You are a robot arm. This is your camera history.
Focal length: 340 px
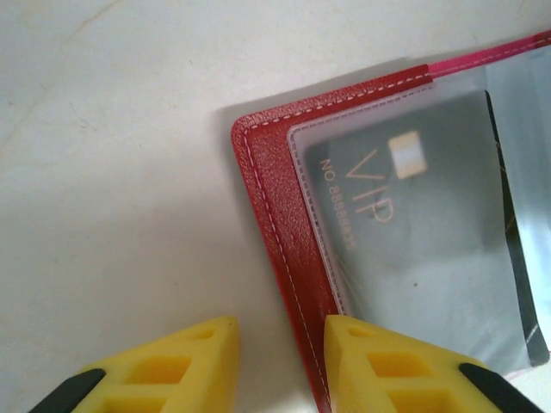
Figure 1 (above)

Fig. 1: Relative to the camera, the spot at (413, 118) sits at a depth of 0.10m.
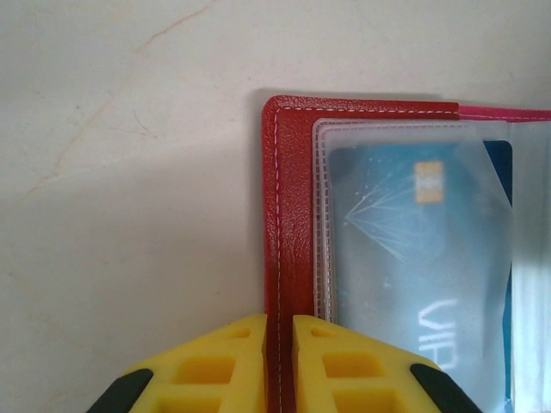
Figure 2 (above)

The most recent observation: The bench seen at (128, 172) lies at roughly 0.08m from the camera.
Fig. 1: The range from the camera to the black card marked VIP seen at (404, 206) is 0.10m.
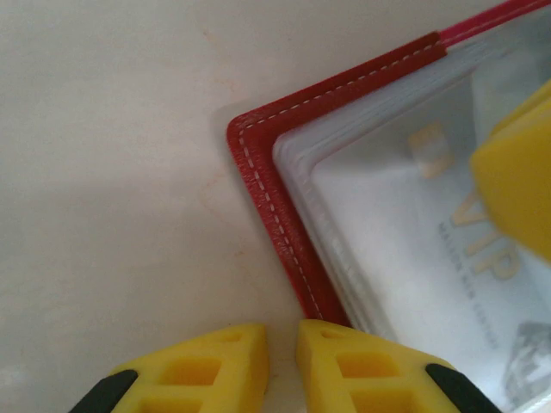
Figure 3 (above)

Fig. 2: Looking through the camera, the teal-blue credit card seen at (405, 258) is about 0.10m away.
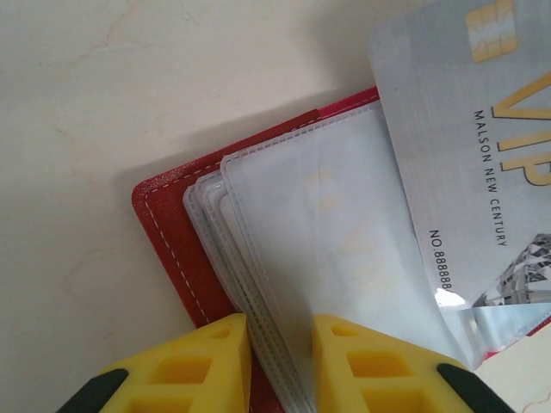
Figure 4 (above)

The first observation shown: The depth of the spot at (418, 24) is 0.10m.
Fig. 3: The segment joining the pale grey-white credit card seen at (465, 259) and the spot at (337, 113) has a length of 0.05m.
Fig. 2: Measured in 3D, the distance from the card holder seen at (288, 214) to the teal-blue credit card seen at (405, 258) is 0.04m.
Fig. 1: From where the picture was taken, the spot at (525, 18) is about 0.11m away.
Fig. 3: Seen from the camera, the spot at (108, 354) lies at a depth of 0.08m.
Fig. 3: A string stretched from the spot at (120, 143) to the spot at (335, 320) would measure 0.07m.
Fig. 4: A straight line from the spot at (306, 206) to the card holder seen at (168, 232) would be 0.04m long.
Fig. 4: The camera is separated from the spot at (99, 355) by 0.09m.
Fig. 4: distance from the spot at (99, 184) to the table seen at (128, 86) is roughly 0.03m
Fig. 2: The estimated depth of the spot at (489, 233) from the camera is 0.10m.
